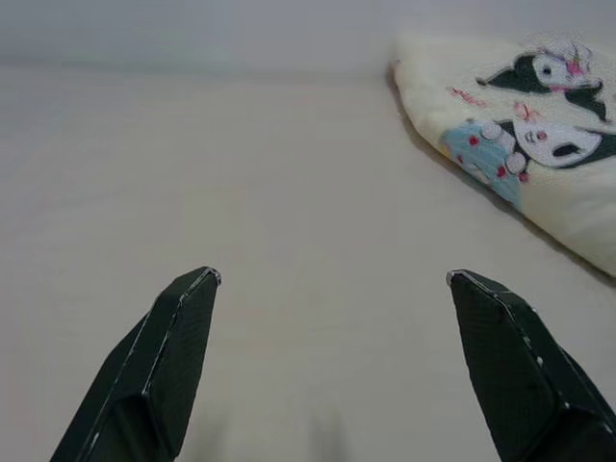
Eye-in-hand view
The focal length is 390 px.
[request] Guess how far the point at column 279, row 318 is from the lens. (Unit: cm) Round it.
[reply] 34 cm
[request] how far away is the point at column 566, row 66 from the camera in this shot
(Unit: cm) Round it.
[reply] 77 cm
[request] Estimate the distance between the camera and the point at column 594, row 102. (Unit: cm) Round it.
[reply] 71 cm
